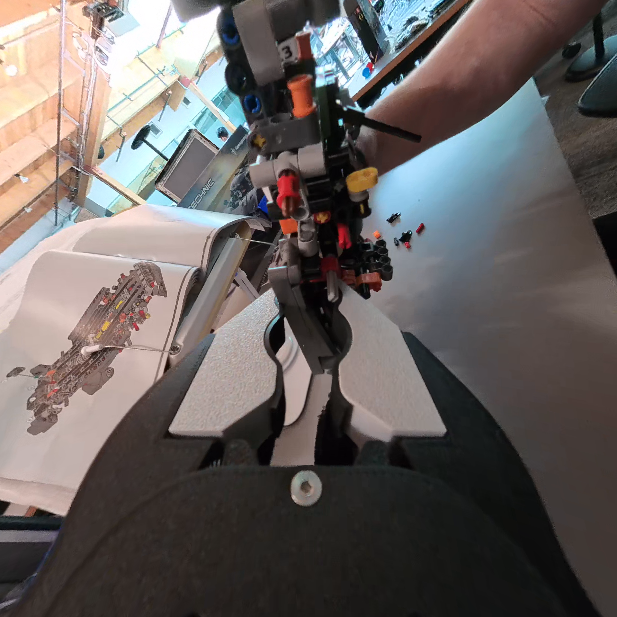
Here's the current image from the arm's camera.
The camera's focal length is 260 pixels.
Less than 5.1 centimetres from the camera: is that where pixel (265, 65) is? Nope.
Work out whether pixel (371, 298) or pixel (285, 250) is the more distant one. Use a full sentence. Out of pixel (371, 298) and pixel (285, 250), the one further from the camera is pixel (371, 298).
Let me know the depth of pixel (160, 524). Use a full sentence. From where the picture was taken, pixel (160, 524) is about 4.5 centimetres away.
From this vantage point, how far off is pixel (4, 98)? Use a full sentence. From the viewpoint of this photo, pixel (4, 98) is 337.1 centimetres away.
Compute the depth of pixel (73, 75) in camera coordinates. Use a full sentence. Pixel (73, 75) lies at roughly 378.7 centimetres from the camera.
